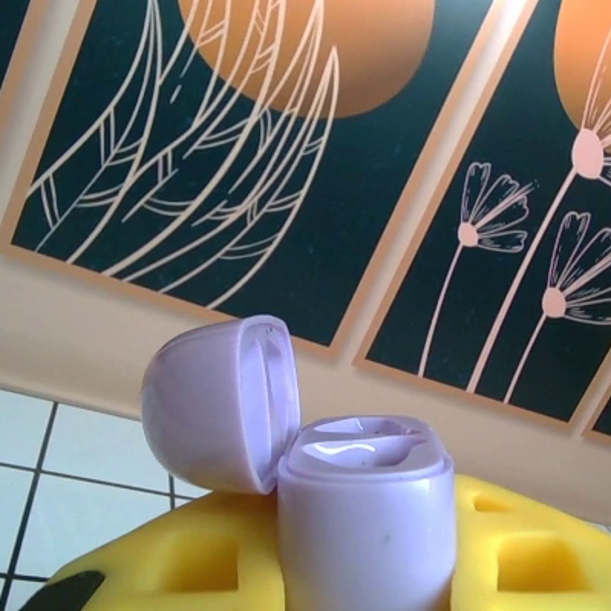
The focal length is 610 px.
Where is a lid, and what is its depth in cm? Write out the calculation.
Location: (219, 395)
Edges: (214, 325), (226, 490)
Apparent size = sqrt((226 - 214)**2 + (490 - 325)**2) = 165 px
Physical size ~ 1.9 cm
Depth = focal length * physical size / apparent size = 610 * 1.9 / 165 = 7.0 cm
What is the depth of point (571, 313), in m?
0.719
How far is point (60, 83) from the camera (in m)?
0.481
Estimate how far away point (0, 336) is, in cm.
52.9
